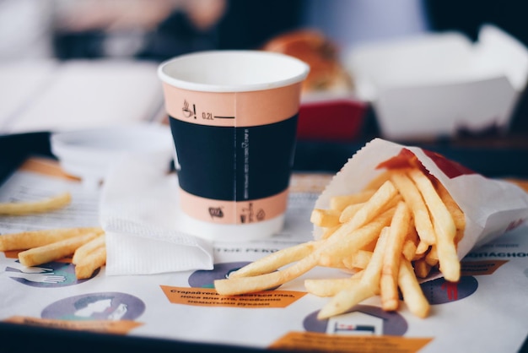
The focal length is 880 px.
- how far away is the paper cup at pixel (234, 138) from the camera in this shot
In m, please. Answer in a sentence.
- The camera's distance to the paper cup at pixel (234, 138) comes out to 0.439 m.
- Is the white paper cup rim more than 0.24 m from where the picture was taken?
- Yes.
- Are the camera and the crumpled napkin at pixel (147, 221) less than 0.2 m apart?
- No.
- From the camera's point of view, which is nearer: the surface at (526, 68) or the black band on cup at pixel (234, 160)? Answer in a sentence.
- Of the surface at (526, 68) and the black band on cup at pixel (234, 160), the camera is closer to the black band on cup at pixel (234, 160).
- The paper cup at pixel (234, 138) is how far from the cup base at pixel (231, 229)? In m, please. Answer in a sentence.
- As the crow flies, the cup base at pixel (231, 229) to the paper cup at pixel (234, 138) is 0.050 m.
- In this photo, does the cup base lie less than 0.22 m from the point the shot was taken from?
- No.
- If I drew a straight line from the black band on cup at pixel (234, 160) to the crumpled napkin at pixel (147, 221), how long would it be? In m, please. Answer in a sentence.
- From the black band on cup at pixel (234, 160) to the crumpled napkin at pixel (147, 221) it is 0.061 m.
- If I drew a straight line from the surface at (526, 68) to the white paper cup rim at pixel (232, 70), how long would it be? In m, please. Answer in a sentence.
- Measured point to point, the surface at (526, 68) and the white paper cup rim at pixel (232, 70) are 0.214 m apart.
